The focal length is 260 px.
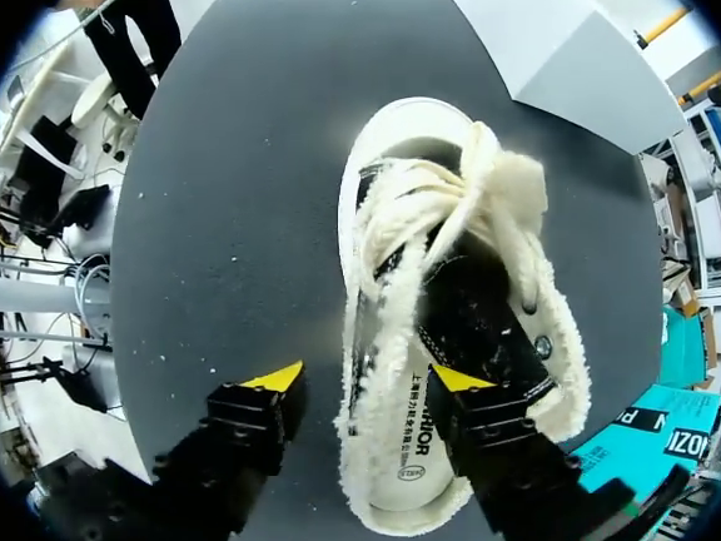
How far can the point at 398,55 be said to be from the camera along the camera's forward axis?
17.7 centimetres

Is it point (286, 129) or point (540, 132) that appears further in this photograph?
point (540, 132)

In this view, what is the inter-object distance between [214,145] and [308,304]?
0.14 m

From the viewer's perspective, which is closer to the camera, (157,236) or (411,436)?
(411,436)

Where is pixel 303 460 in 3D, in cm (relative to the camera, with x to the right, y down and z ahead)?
(-3.9, 12.6, 14.0)

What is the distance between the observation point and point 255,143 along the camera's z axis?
15.8 centimetres

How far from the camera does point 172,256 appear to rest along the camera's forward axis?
0.480 feet

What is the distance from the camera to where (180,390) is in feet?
0.45

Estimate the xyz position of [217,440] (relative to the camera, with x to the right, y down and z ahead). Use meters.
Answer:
(-0.042, 0.049, 0.057)

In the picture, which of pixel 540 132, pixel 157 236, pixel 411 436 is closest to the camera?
pixel 411 436

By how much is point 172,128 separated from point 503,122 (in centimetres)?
28.6

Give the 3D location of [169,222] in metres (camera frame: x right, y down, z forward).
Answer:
(-0.135, -0.034, 0.148)

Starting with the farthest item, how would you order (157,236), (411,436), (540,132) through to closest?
(540,132) > (157,236) > (411,436)

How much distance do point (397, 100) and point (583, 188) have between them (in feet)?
0.67

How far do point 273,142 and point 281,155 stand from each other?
0.045 ft

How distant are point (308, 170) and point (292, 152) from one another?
0.063 feet

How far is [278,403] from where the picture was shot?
0.257ft

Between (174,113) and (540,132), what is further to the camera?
(540,132)

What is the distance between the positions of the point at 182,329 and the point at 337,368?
10.6 cm

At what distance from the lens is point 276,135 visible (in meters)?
0.16

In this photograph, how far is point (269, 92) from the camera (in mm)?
164

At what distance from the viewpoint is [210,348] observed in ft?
0.47

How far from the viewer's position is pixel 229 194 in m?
0.15
